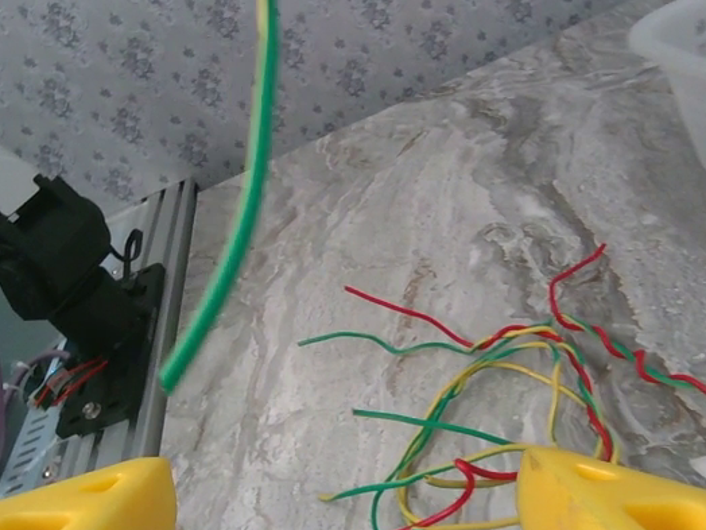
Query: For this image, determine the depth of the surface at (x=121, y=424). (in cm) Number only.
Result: 38.8
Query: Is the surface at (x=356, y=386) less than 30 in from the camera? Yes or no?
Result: Yes
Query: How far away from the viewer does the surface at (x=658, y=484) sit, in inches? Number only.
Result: 3.0
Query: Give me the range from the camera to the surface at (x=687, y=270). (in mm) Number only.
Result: 309
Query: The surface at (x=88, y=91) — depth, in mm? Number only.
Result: 638
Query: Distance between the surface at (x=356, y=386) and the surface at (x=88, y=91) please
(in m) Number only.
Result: 0.533
